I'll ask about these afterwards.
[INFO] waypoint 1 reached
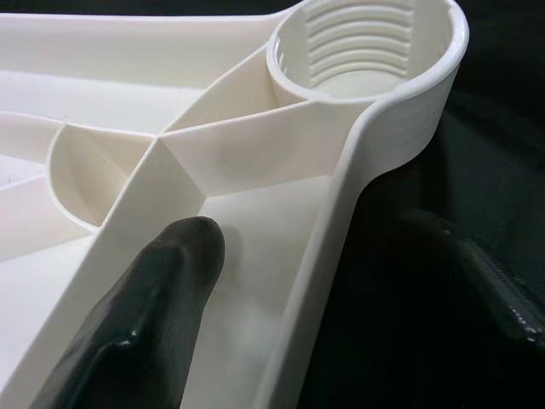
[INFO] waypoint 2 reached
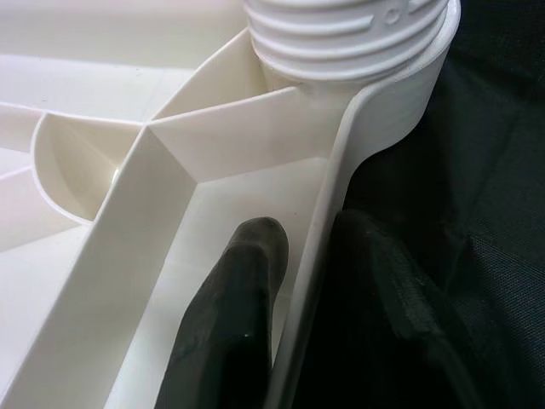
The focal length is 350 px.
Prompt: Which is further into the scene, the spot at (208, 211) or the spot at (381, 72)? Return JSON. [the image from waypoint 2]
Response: {"estimate": "spot at (208, 211)"}

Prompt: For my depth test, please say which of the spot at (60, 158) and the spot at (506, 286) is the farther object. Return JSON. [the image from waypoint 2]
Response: {"estimate": "spot at (60, 158)"}

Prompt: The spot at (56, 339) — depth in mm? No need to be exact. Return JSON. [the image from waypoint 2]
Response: {"estimate_mm": 90}

